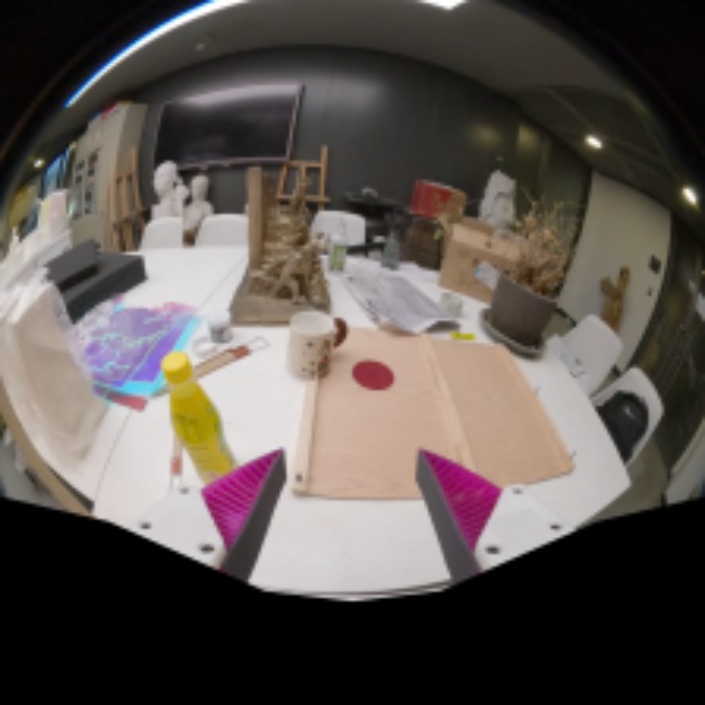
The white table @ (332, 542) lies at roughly 0.300m from the camera.
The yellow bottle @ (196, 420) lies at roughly 0.245m from the camera.
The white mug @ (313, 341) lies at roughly 0.487m from the camera.
